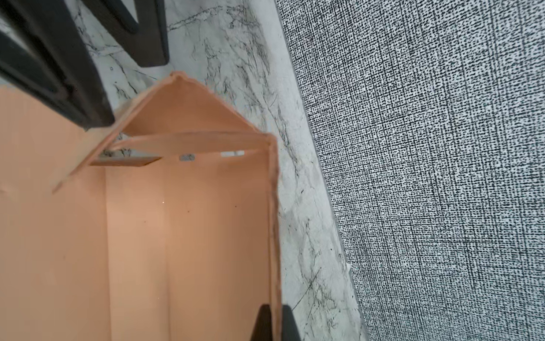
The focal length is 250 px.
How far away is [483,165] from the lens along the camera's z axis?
325 millimetres

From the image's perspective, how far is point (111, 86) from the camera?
0.651 ft

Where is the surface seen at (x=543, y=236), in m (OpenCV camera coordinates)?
(0.347, 0.079, 0.306)

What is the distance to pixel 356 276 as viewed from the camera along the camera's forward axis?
0.474 m

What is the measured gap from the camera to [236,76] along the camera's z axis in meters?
0.301

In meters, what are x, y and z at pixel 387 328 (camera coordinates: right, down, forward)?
(0.226, 0.291, 0.469)

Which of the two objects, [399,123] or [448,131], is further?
[399,123]

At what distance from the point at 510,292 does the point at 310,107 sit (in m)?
0.398

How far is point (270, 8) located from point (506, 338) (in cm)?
58.8

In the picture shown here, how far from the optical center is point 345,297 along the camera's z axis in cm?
41.3

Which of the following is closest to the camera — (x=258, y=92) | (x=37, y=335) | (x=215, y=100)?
(x=215, y=100)

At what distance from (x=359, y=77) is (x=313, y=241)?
24.8 cm

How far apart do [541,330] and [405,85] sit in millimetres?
374

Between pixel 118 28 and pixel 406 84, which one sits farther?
pixel 406 84

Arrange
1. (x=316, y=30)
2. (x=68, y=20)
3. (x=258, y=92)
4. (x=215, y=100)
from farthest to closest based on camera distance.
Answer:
(x=316, y=30) → (x=258, y=92) → (x=215, y=100) → (x=68, y=20)

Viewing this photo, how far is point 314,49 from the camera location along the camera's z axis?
413 millimetres

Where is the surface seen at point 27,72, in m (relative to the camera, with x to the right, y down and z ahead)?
(-0.070, -0.026, 0.073)

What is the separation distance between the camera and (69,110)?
3.22 inches

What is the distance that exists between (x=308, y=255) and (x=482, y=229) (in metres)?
0.251

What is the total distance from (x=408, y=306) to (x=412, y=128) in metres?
0.301

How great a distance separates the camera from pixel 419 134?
0.360m

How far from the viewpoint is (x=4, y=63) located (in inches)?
2.75

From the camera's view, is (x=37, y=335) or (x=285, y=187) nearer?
(x=37, y=335)
